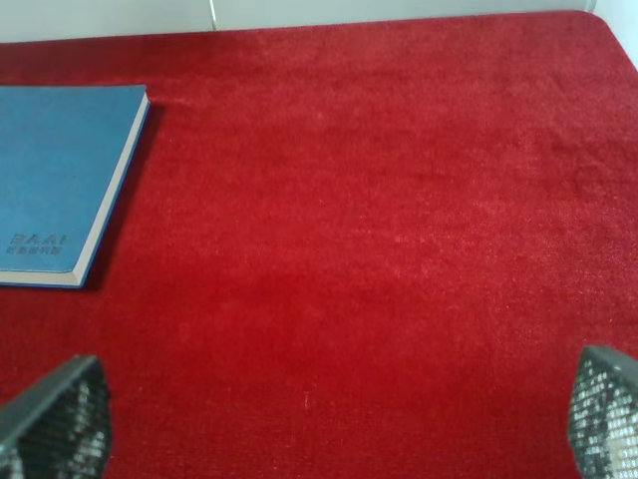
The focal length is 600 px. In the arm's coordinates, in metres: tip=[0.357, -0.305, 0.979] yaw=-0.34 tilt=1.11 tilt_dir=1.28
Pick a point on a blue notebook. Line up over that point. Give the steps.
Blue notebook: at (60, 180)
Where the gripper would land: below the picture
Gap right in the picture ~ -0.226 m
Gap up in the picture ~ 0.294 m
Picture right, in the arm's axes = (cos(yaw), sin(yaw)) = (cos(-0.34), sin(-0.34)) = (0.943, -0.333)
Picture up, in the arm's axes = (-sin(yaw), cos(yaw)) = (0.333, 0.943)
Move = gap right * picture right + gap up * picture up = -0.226 * (0.943, -0.333) + 0.294 * (0.333, 0.943) = (-0.115, 0.352) m
Target = tip + move = (0.357, -0.305) + (-0.115, 0.352) = (0.242, 0.047) m
Distance to move = sqrt((-0.115)**2 + 0.352**2) = 0.370 m
Lined up before the move (within 0.02 m)? 0.370 >= 0.02, so no
